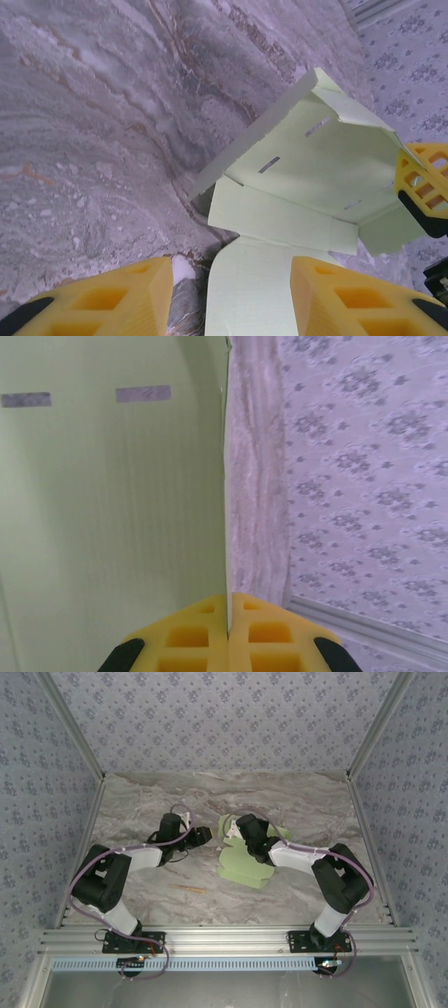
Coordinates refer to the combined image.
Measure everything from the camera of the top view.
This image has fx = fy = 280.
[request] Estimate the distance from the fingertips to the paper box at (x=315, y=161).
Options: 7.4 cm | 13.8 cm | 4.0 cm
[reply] 13.8 cm
